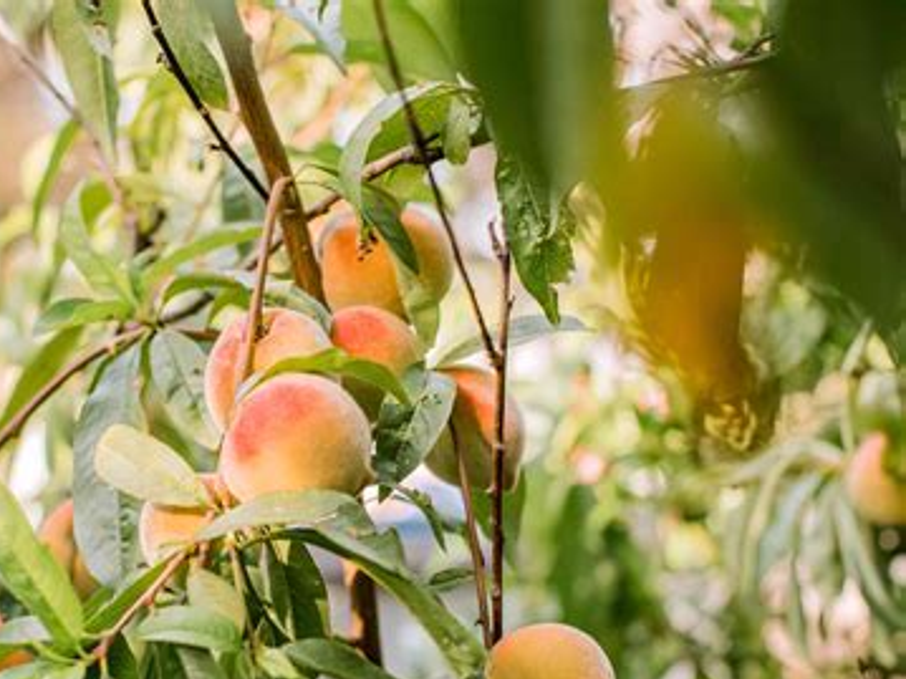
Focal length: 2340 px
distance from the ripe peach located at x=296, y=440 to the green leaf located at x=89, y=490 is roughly eighteen centimetres
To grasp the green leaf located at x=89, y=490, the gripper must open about three centimetres.
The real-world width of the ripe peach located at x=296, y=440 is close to six centimetres.
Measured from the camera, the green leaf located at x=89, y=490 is one hundred six centimetres away.
